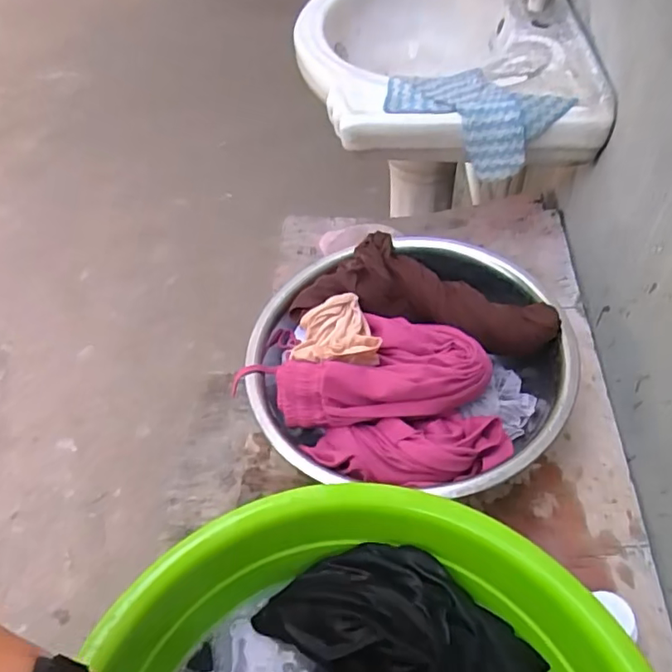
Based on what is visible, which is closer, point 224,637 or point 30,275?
point 224,637

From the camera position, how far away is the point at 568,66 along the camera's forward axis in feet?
2.40

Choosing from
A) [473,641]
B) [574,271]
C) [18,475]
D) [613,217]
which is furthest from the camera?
[18,475]

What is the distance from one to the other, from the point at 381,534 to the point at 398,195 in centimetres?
74.9

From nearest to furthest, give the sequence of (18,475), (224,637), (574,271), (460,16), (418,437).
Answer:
(224,637)
(418,437)
(574,271)
(460,16)
(18,475)

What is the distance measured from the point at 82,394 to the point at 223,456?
827mm

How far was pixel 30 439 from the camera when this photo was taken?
4.455 ft

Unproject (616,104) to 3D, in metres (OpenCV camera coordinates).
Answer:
(0.323, -0.265, 0.665)

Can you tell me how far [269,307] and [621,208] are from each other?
0.44m

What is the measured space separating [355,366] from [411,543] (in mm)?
187

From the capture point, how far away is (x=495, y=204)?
2.969ft

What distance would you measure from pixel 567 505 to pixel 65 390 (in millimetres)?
1291

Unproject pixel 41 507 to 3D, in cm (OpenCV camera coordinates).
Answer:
(-66.2, 38.5, 124.2)

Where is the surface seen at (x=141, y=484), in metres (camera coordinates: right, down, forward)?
(-0.444, 0.339, 1.269)

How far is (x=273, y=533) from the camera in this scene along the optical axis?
45.8cm

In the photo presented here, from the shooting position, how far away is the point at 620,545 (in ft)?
1.89

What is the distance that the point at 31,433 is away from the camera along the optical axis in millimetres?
1373

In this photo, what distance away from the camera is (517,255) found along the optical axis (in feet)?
2.73

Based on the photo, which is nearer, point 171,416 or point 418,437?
point 418,437

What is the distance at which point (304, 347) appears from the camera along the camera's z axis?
62.7cm

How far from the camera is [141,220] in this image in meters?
2.05

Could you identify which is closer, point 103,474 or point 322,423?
point 322,423

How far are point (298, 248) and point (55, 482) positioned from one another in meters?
0.84
